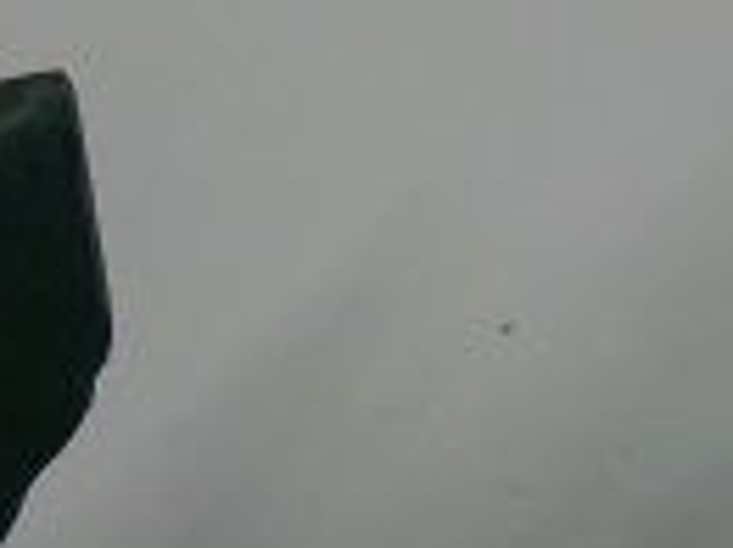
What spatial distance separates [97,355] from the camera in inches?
3.92

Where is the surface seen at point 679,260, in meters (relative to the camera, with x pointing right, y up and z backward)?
(0.039, 0.002, -0.147)

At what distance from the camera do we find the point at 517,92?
17.2 cm

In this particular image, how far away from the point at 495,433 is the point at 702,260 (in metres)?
0.033

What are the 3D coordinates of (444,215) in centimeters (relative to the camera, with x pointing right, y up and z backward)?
(1.1, 0.8, -16.2)

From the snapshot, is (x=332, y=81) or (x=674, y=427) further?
(x=332, y=81)

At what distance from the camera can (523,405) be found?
0.467ft

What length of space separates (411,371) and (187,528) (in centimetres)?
3.1

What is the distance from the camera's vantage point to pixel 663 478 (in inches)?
5.16

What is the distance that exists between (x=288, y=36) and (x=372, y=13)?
0.045ft

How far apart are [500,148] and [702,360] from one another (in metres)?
0.045

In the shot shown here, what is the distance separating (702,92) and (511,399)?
2.05 inches

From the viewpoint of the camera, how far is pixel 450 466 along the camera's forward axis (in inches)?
5.54

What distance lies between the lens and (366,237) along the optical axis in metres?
0.165

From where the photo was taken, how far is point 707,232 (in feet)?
0.485

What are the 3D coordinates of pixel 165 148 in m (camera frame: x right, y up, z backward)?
(-0.029, 0.019, -0.187)

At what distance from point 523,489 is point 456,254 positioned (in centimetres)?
3.5

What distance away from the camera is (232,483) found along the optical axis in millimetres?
149

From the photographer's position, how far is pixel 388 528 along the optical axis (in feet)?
0.455
